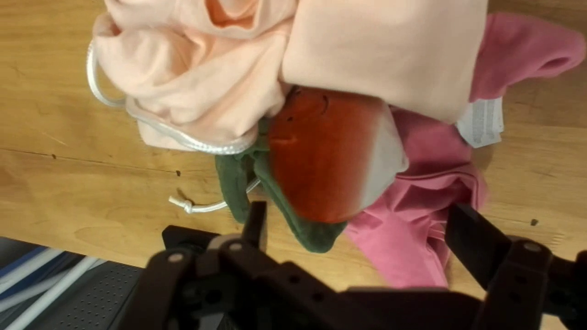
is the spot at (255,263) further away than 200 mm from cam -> no
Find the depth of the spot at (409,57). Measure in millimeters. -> About 134 mm.
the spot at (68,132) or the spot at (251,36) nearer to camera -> That would be the spot at (251,36).
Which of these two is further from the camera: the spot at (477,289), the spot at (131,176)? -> I'd go with the spot at (131,176).
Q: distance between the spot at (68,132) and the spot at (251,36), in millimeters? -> Looks like 293 mm.
